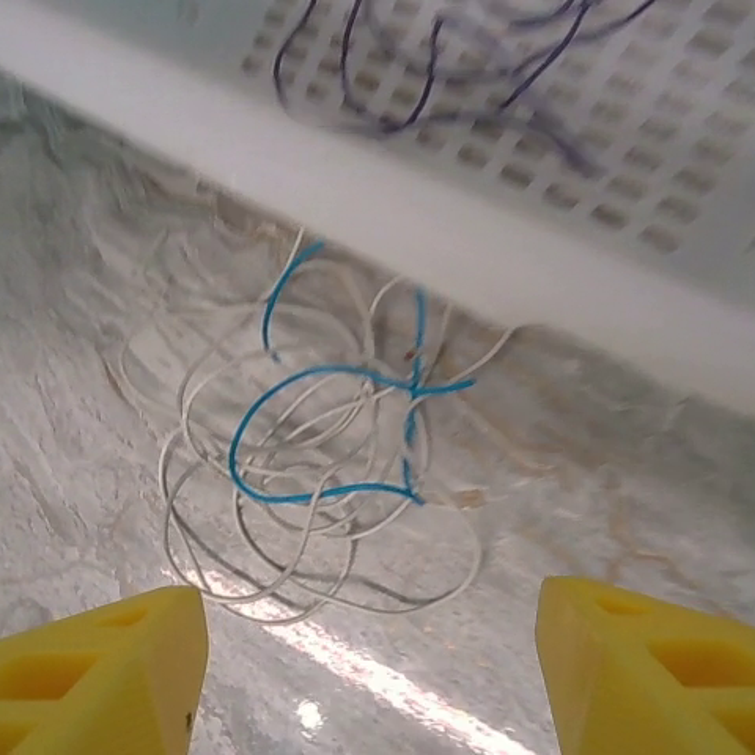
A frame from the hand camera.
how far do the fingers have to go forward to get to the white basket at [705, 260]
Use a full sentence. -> The along-axis distance from the fingertips to the white basket at [705, 260] works out to 0.104 m.
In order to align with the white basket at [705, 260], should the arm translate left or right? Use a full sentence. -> To bring the tool in line with the white basket at [705, 260], nudge it right.
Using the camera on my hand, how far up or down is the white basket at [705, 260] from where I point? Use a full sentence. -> From the hand camera's perspective, the white basket at [705, 260] is offset from the gripper centerline by 0.028 m up.
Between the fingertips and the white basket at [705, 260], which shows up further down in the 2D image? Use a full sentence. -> In the 2D image, the fingertips appear further down.
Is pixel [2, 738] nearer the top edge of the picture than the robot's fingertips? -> No.
